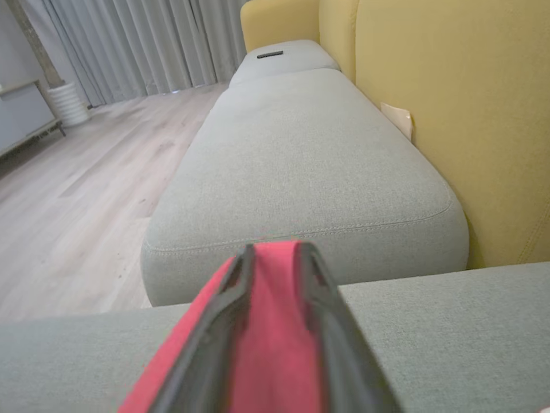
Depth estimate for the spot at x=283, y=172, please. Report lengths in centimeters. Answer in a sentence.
The distance from the camera to the spot at x=283, y=172 is 52.4cm.
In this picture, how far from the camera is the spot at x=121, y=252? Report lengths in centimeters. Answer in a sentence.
From where the picture was taken, the spot at x=121, y=252 is about 100.4cm away.
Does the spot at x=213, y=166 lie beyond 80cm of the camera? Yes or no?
no
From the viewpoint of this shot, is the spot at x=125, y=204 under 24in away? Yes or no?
no
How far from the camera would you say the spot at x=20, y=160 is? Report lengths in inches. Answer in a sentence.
The z-distance from the camera to the spot at x=20, y=160 is 87.1in.
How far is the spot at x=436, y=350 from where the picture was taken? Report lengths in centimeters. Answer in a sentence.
From where the picture was taken, the spot at x=436, y=350 is about 21.6cm away.
